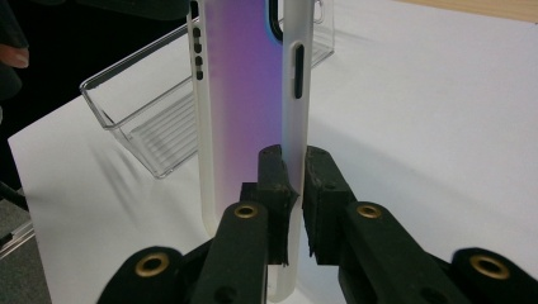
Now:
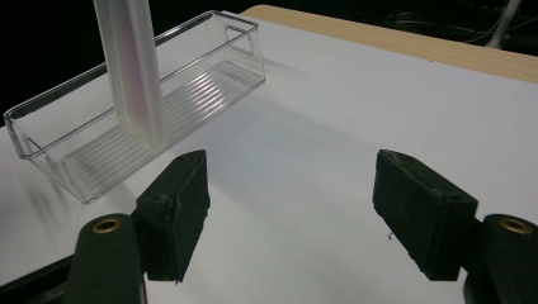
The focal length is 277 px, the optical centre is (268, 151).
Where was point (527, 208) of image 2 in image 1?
out of view
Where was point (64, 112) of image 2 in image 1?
[124, 86]
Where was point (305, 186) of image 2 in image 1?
[395, 166]
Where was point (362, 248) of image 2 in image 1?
[475, 236]
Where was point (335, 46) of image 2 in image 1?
[410, 12]
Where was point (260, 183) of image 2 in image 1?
[343, 160]
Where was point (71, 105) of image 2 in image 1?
[130, 80]
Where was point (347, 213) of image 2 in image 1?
[450, 196]
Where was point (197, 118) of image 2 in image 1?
hidden
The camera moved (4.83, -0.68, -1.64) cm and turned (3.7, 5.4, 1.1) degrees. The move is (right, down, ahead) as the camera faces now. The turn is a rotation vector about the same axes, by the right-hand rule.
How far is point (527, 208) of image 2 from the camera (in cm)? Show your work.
In image 1: out of view, so can't triangulate
Depth by eye ~ 19.9 cm
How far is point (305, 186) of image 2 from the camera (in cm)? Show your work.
In image 1: (395, 166)
Lens distortion: small
With the camera's turn undone = (395, 166) rotated by (-3.7, -5.4, -1.1) degrees = (366, 181)
Shift in x = 366 - 305 = 61 px
Pixels from centre = 366 - 268 = 98 px
Depth = (focal length * move right - pixels from centre * move ahead) / shift = (277 * 4.83 - 98 * (-1.64)) / 61 = (1337.91 - (-160.72)) / 61 = 1498.63 / 61 = 24.6 cm
